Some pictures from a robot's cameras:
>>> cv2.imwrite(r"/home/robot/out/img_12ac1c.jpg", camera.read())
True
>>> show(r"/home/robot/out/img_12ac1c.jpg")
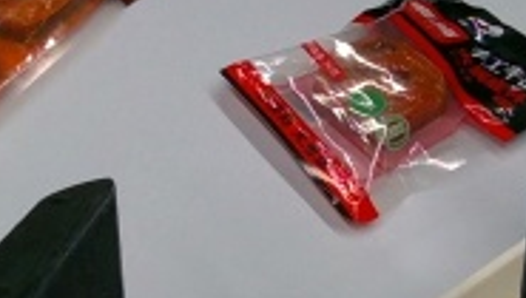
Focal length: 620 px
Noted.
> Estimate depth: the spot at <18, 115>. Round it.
30cm
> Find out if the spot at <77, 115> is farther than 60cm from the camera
no
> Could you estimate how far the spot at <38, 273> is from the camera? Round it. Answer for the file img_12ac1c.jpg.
7cm
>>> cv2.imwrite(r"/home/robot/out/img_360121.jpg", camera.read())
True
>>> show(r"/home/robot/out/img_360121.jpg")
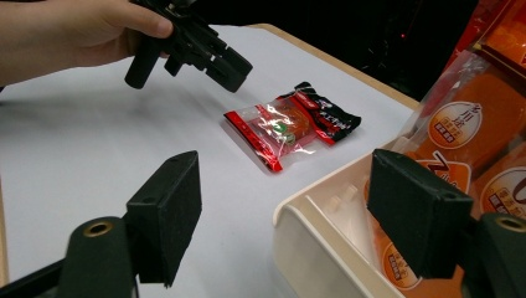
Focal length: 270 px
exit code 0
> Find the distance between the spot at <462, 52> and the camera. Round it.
21cm
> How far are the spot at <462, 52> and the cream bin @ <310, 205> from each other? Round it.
17cm
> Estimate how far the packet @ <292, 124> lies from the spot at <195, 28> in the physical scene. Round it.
16cm
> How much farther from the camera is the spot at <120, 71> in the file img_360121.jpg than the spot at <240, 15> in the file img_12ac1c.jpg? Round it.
6cm
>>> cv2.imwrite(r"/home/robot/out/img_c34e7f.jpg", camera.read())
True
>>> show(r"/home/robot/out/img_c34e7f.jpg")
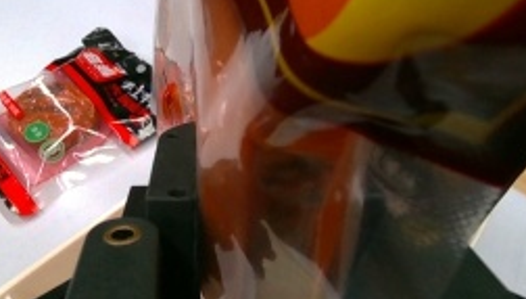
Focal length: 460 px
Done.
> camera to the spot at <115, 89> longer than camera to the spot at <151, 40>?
no
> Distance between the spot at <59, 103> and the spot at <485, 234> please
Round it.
32cm
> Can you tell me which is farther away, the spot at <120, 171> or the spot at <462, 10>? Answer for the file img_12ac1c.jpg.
the spot at <462, 10>
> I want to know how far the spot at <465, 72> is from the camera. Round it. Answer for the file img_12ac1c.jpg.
31cm
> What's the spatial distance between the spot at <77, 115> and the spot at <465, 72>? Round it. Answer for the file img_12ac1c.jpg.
19cm
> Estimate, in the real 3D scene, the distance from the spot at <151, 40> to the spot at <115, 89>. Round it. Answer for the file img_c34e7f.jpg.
9cm
